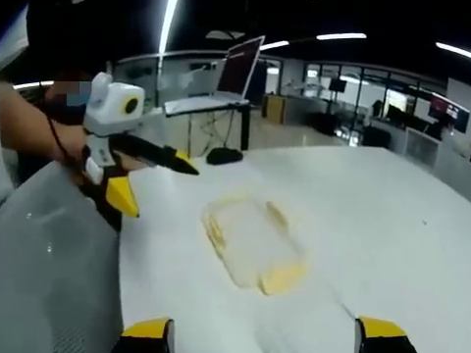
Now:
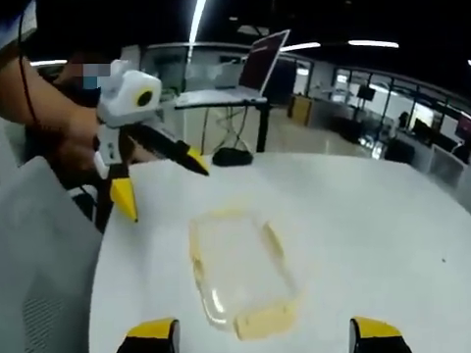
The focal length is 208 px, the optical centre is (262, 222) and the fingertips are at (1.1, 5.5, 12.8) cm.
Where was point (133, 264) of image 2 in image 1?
[150, 254]
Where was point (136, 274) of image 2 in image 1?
[154, 262]
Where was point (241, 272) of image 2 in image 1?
[255, 244]
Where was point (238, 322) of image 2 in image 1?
[260, 283]
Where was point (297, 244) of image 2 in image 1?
[298, 219]
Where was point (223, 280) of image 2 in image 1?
[241, 252]
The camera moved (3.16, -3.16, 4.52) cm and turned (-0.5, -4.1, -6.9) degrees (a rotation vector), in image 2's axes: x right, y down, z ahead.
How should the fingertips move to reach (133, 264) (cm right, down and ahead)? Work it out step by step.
In image 1: (150, 254)
Lens distortion: too large to triangulate
Depth by eye ~ 22.9 cm
Right of the camera ~ -16.8 cm
Down from the camera ~ 5.5 cm
From the fingertips = (right, down, depth) - fingertips = (-16.8, 5.5, 22.9) - (1.1, 5.5, 12.8) = (-17.9, 0.0, 10.1) cm
Between the fingers? no
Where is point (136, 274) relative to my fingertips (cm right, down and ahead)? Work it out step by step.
In image 1: (154, 262)
Lens distortion: too large to triangulate
Depth by eye ~ 21.9 cm
Right of the camera ~ -15.7 cm
Down from the camera ~ 6.5 cm
From the fingertips = (right, down, depth) - fingertips = (-15.7, 6.5, 21.9) - (1.1, 5.5, 12.8) = (-16.8, 1.0, 9.1) cm
Between the fingers? no
